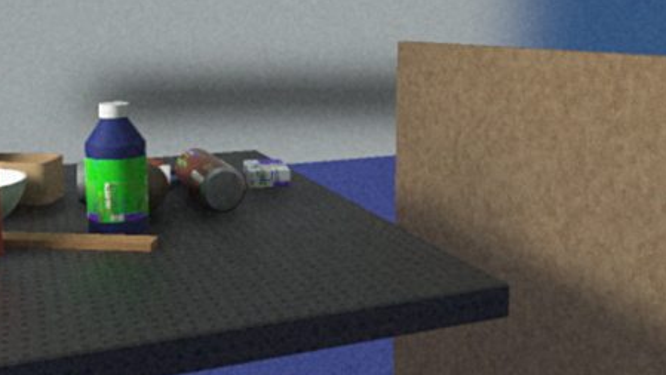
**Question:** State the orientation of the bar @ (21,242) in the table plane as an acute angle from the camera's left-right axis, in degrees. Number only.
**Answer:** 3

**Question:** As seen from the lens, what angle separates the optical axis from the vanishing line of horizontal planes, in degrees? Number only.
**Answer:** 13

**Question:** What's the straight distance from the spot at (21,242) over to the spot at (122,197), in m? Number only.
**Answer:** 0.105

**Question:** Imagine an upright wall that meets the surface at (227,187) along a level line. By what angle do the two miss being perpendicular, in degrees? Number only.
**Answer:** 90

